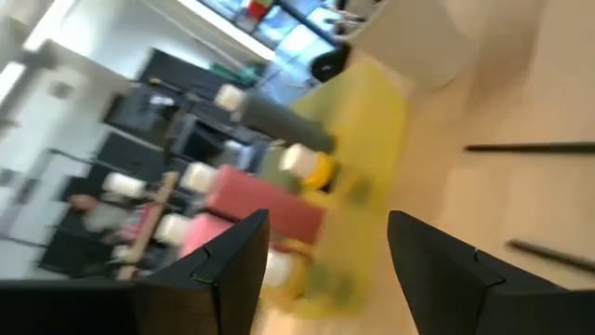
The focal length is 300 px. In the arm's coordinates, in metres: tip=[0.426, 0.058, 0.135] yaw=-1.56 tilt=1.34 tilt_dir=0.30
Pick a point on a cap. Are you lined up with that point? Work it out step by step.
Cap: pixel (199, 176)
Spot straight below the gripper: (516, 324)
Offset right in the picture ≈ -0.161 m
Offset up in the picture ≈ 0.156 m
Picture right, in the arm's axes = (cos(yaw), sin(yaw)) = (cos(-1.56), sin(-1.56)) = (0.011, -1.000)
Picture up, in the arm's axes = (-sin(yaw), cos(yaw)) = (1.000, 0.011)
Move = offset right * picture right + offset up * picture up = -0.161 * (0.011, -1.000) + 0.156 * (1.000, 0.011) = (0.154, 0.163) m
Target = tip + move = (0.426, 0.058) + (0.154, 0.163) = (0.580, 0.221) m
Length of the move = sqrt(0.154^2 + 0.163^2) = 0.224 m
Lined up (within 0.02 m)? 0.224 >= 0.02, so no
